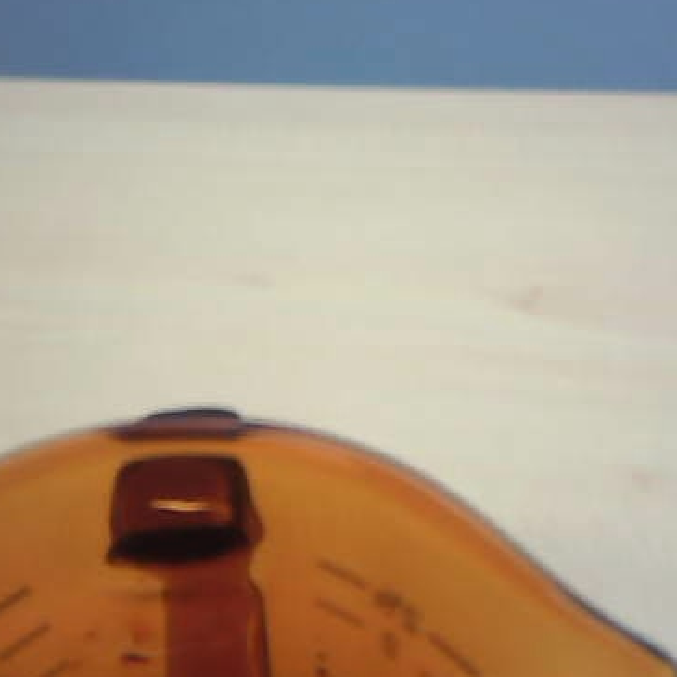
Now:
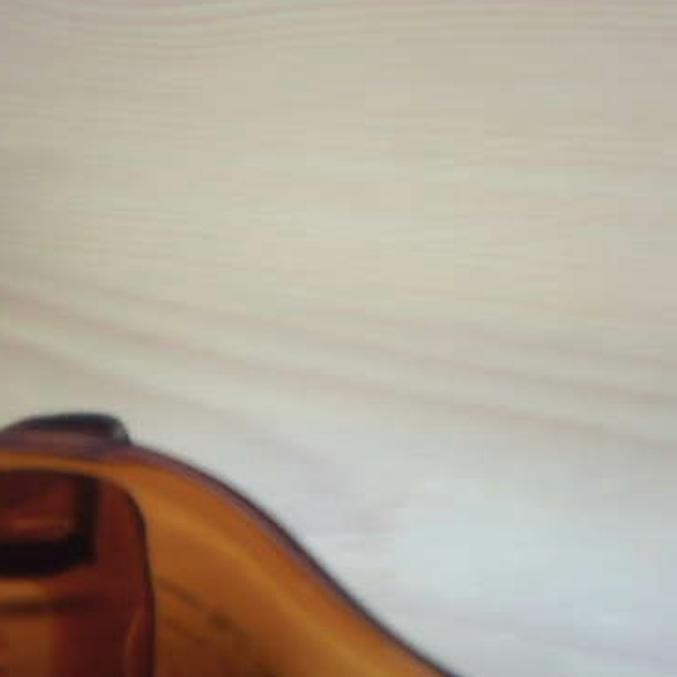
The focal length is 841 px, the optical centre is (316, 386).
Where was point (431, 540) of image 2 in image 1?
out of view
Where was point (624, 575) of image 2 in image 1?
out of view
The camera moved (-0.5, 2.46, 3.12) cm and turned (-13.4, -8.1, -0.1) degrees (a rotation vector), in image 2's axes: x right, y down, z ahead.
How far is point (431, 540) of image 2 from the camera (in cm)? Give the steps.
Same point in image 1: out of view, so can't triangulate
Depth ~ 12.8 cm
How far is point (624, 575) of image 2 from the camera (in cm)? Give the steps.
Same point in image 1: out of view, so can't triangulate
Depth ~ 12.1 cm
